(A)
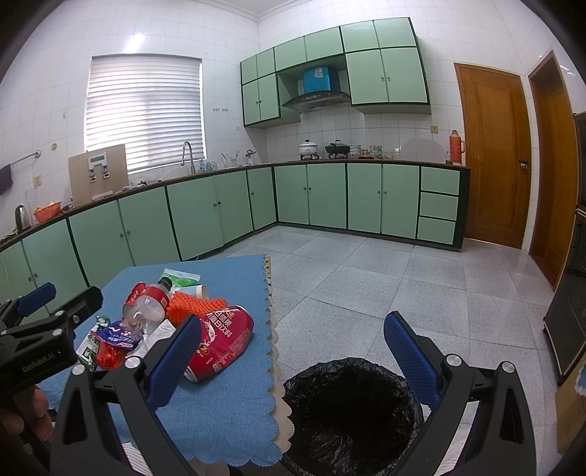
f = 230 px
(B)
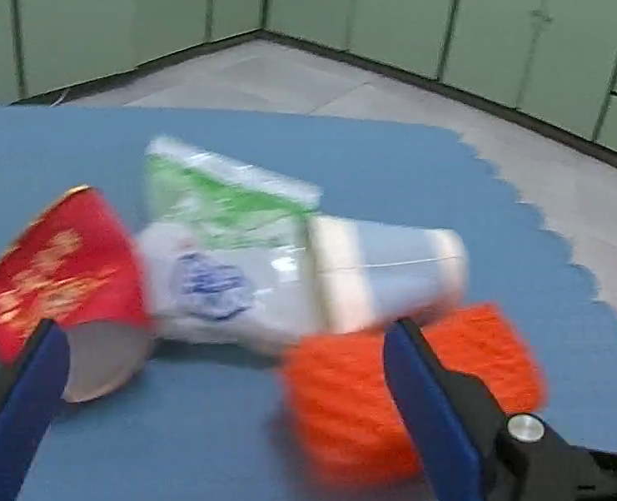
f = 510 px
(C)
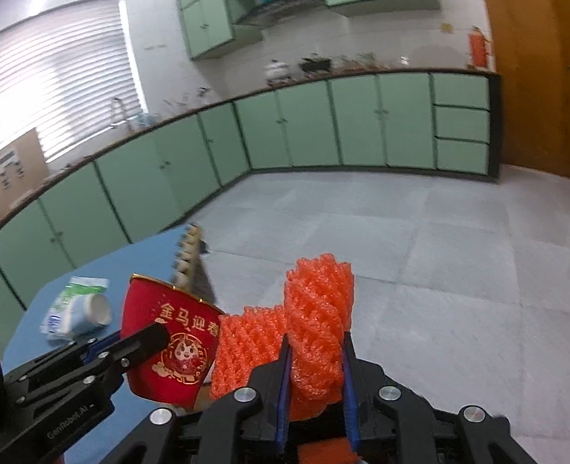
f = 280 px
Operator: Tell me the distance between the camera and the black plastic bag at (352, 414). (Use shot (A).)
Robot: 50 centimetres.
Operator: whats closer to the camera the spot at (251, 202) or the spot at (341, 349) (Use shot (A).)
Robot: The spot at (341, 349).
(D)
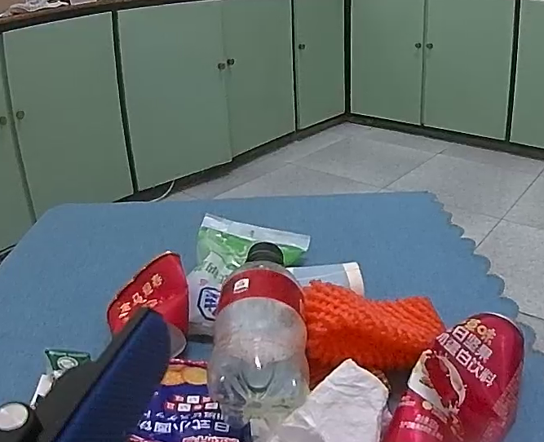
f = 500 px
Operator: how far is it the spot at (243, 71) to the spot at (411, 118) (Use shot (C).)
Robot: 195 centimetres.
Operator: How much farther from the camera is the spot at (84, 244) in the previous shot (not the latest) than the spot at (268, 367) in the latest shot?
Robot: 115 centimetres.
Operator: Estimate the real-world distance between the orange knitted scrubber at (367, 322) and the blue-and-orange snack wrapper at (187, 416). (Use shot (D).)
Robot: 14 centimetres.
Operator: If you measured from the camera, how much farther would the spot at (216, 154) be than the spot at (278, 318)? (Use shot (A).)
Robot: 129 centimetres.
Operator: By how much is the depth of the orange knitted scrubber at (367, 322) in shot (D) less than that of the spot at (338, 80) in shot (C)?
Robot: 143 centimetres.
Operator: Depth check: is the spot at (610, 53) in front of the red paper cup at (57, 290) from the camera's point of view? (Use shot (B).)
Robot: No.
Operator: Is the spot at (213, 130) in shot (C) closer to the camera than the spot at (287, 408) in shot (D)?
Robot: No.
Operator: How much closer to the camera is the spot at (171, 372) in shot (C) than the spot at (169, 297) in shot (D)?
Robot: 28 centimetres.
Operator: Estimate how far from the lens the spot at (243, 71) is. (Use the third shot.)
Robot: 269 centimetres.
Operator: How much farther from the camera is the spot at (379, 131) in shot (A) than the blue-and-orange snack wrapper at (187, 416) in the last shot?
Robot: 189 centimetres.
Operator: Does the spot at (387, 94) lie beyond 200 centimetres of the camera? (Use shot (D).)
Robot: Yes.
